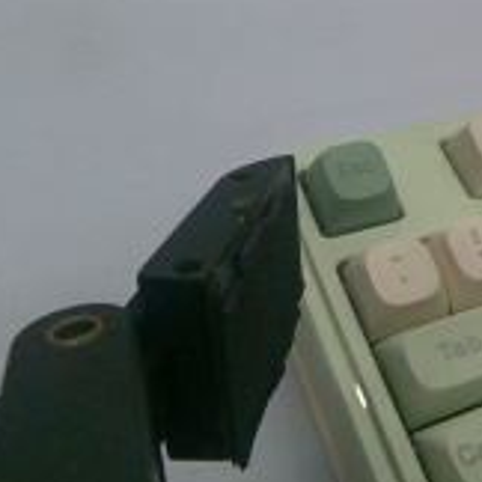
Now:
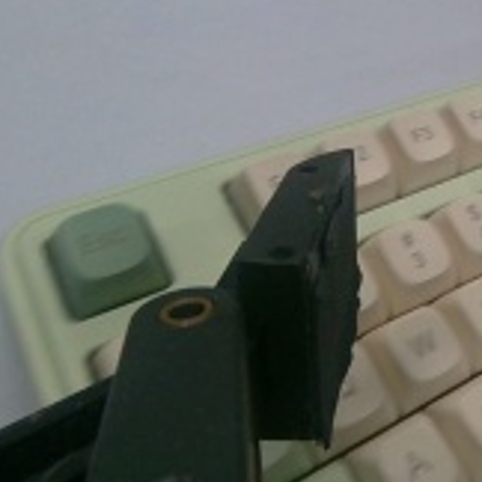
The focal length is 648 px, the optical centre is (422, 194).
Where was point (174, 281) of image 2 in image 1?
[404, 214]
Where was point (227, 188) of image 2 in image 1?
[444, 145]
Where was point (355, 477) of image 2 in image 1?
out of view
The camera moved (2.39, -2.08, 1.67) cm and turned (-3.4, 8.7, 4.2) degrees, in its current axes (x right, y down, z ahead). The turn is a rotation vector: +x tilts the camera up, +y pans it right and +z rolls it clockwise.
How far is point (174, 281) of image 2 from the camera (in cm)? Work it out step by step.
In image 1: (404, 214)
Lens distortion: small
With the camera's turn undone = (404, 214) rotated by (3.4, -8.7, -4.2) degrees = (305, 180)
Disparity in x = 305 - 174 = 131 px
Pixels from centre = 305 - 422 = -117 px
Depth = (focal length * move right - pixels from centre * move ahead) / disparity = (648 * 2.39 - (-117) * 1.67) / 131 = (1548.72 - (-195.39)) / 131 = 1744.11 / 131 = 13.3 cm
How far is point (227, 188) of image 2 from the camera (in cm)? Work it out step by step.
In image 1: (444, 145)
Lens distortion: small
With the camera's turn undone = (444, 145) rotated by (3.4, -8.7, -4.2) degrees = (340, 108)
Disparity in x = 340 - 227 = 113 px
Pixels from centre = 340 - 422 = -82 px
Depth = (focal length * move right - pixels from centre * move ahead) / disparity = (648 * 2.39 - (-82) * 1.67) / 113 = (1548.72 - (-136.94)) / 113 = 1685.66 / 113 = 14.9 cm
